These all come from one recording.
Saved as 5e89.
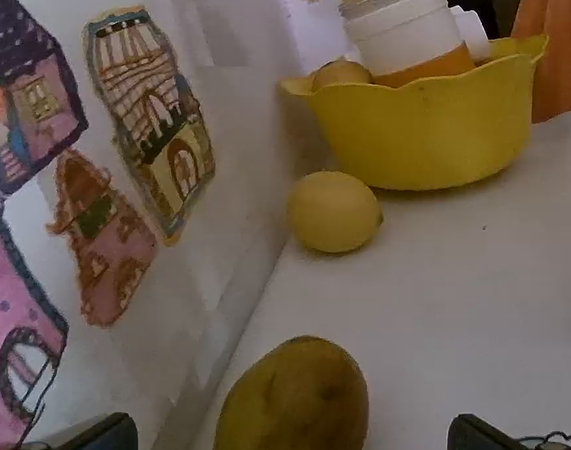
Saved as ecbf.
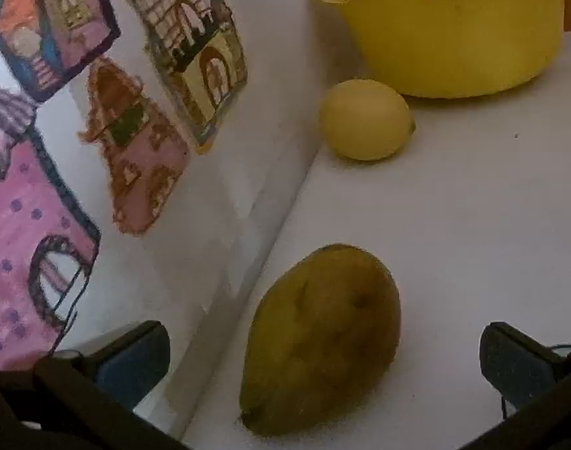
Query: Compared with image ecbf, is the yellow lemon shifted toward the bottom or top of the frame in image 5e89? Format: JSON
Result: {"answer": "bottom"}
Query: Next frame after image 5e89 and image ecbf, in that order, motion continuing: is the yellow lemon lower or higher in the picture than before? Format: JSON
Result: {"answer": "higher"}
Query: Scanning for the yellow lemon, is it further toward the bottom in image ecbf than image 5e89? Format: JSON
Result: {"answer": "no"}
